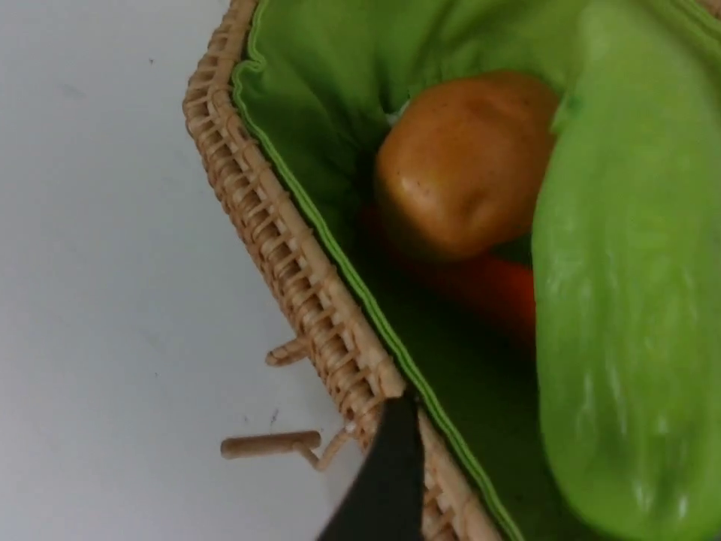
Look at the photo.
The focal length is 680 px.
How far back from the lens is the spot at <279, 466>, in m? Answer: approx. 0.30 meters
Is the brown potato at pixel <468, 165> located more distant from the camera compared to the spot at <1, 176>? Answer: no
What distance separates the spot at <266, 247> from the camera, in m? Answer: approx. 0.21 meters
